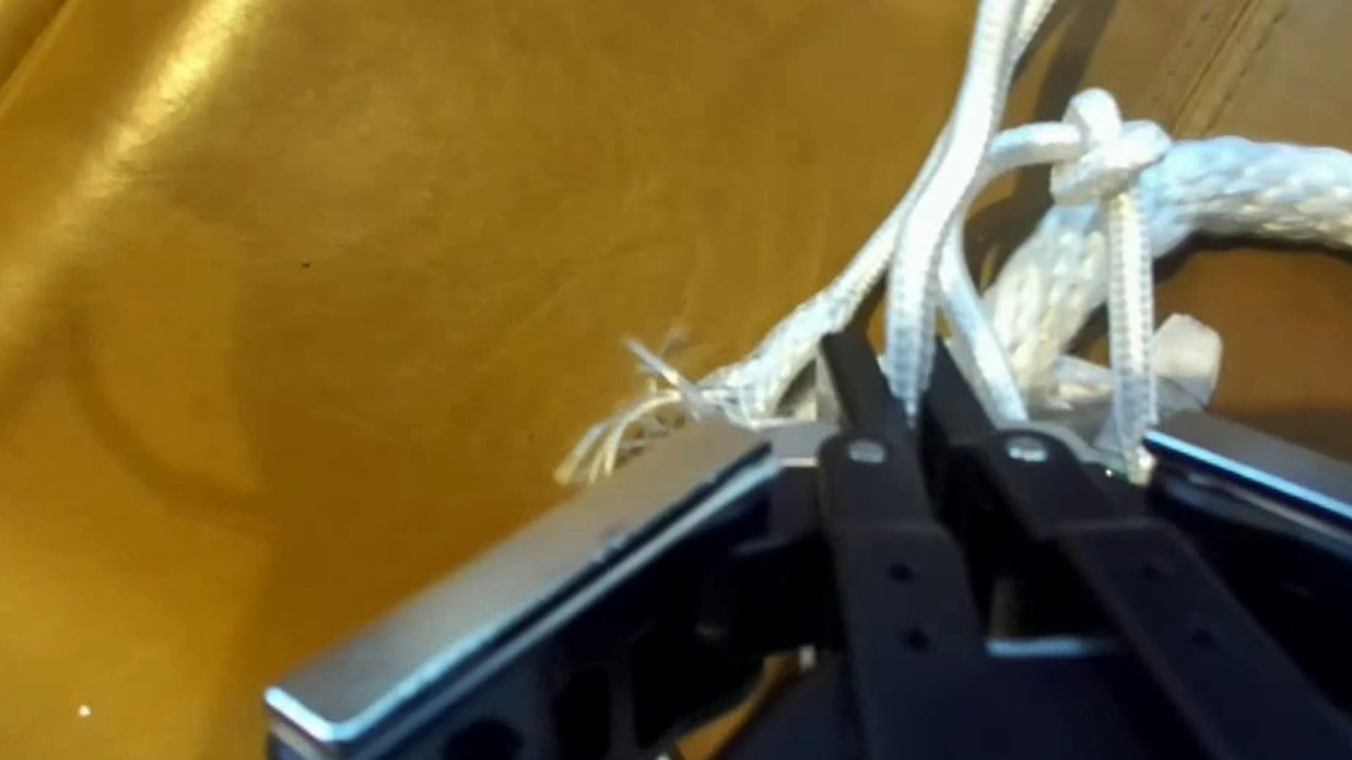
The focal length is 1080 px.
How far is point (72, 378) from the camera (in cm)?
22.6
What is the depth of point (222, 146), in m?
0.23
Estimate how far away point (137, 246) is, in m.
0.23
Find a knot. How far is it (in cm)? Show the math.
Location: (1126, 144)
Edge pixels: (1068, 205), (1122, 121)
Apparent size = √((1122 − 1068)² + (205 − 121)²) = 100 px
Real size ≈ 1.7 cm
Depth = focal length × real size ÷ apparent size = 1080 × 1.7 ÷ 100 = 18.4 cm
